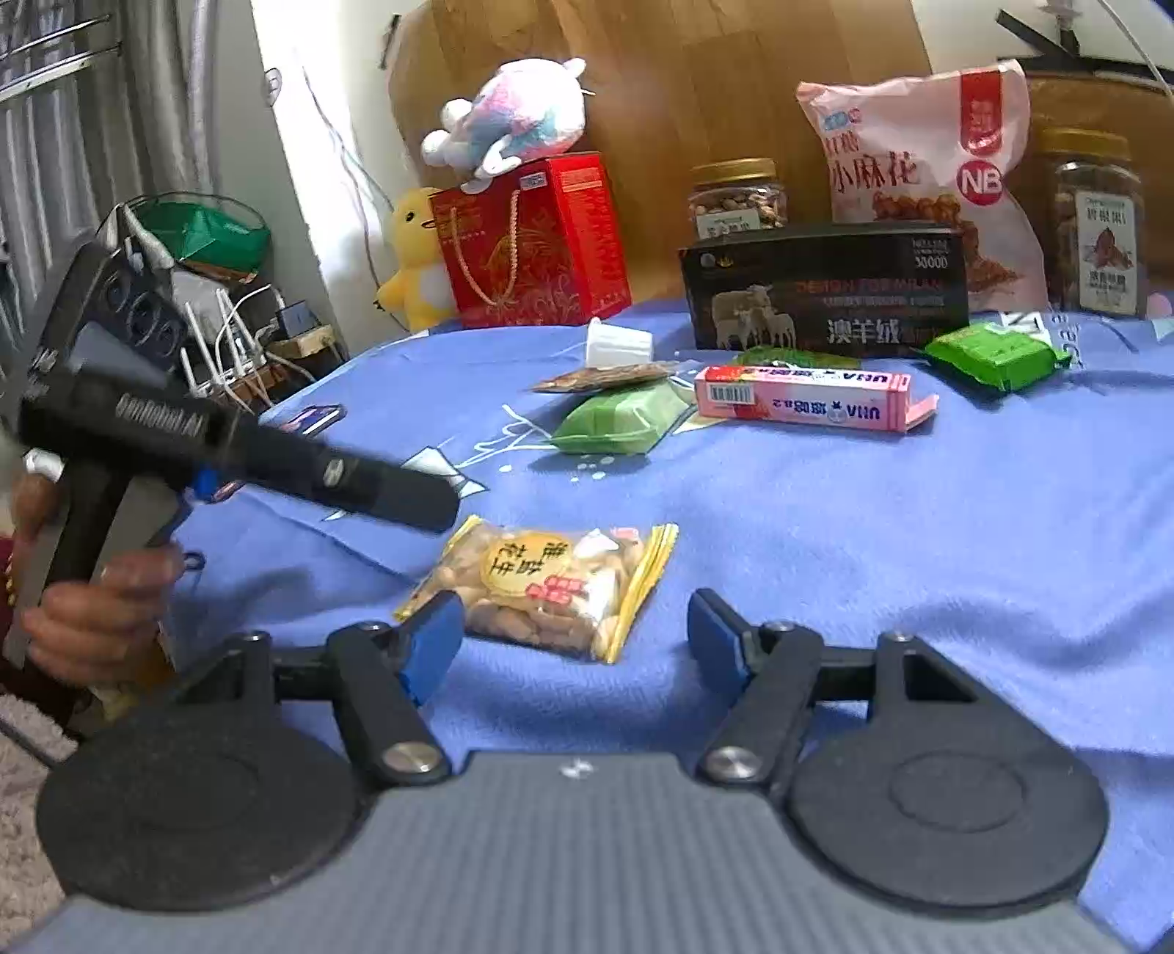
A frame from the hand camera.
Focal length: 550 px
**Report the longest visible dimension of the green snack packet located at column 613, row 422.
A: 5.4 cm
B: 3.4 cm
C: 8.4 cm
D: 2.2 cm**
C

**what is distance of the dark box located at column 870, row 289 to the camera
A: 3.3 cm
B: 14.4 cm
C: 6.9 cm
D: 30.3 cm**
D

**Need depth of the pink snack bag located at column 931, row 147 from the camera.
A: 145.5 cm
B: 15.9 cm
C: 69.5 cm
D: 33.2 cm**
D

